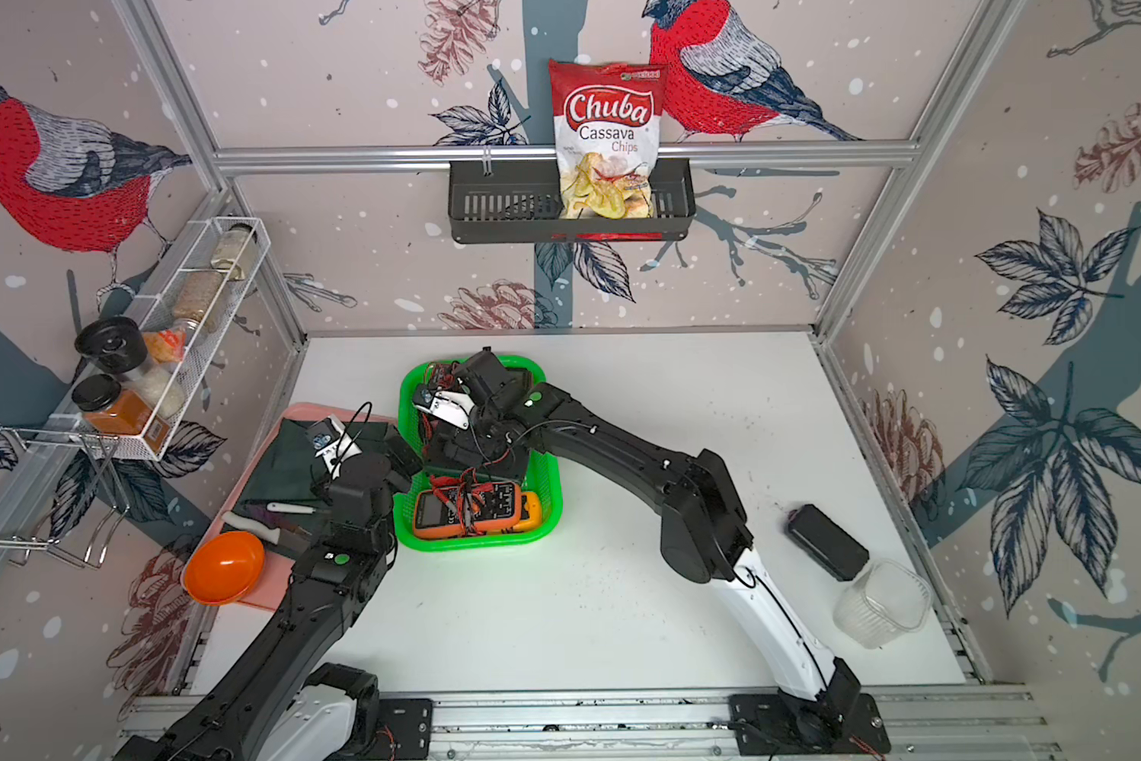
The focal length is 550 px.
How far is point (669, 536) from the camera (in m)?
0.596
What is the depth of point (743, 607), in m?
0.620
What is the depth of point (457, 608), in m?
0.857
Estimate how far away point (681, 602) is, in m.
0.859
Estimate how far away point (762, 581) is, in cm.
62.7
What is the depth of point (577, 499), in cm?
97.8
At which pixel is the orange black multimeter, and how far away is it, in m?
(474, 507), 0.864 m
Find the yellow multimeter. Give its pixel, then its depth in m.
(530, 519), 0.896 m
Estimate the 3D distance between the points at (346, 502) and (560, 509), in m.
0.361
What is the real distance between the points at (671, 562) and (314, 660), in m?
0.383
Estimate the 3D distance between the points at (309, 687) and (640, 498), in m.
0.440
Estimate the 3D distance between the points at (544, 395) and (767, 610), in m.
0.357
